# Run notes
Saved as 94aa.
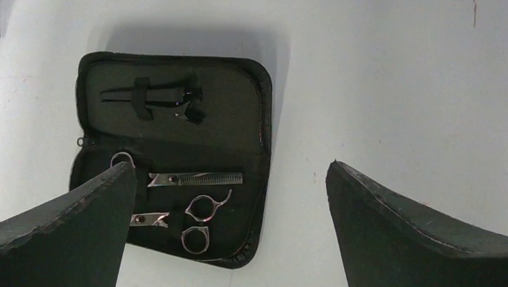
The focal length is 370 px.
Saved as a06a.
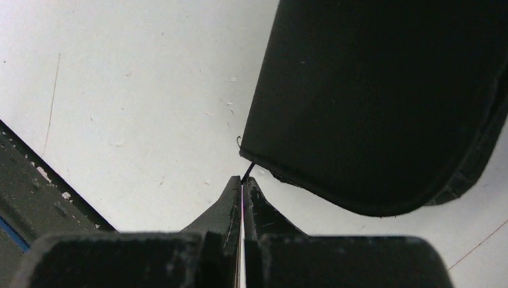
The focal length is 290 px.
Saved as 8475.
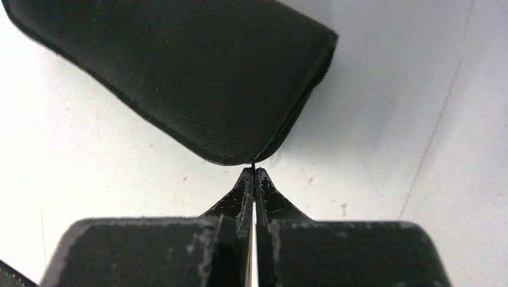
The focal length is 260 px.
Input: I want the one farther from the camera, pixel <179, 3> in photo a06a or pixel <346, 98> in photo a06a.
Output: Pixel <179, 3> in photo a06a
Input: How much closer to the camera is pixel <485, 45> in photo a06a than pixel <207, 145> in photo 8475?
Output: 5.1 cm
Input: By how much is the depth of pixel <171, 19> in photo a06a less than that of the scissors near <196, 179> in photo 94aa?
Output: 18.9 cm
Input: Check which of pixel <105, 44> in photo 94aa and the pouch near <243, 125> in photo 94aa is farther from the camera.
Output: Pixel <105, 44> in photo 94aa
